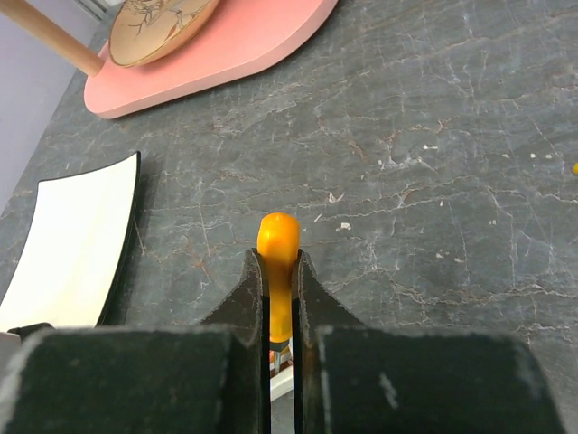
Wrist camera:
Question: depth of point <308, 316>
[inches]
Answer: approx. 3.5 inches

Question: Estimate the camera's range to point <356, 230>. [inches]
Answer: approx. 9.4 inches

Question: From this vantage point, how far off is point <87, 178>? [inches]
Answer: approx. 16.7 inches

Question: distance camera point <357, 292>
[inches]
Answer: approx. 8.8 inches

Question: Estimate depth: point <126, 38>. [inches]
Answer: approx. 17.3 inches

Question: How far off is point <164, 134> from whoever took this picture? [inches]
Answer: approx. 15.9 inches

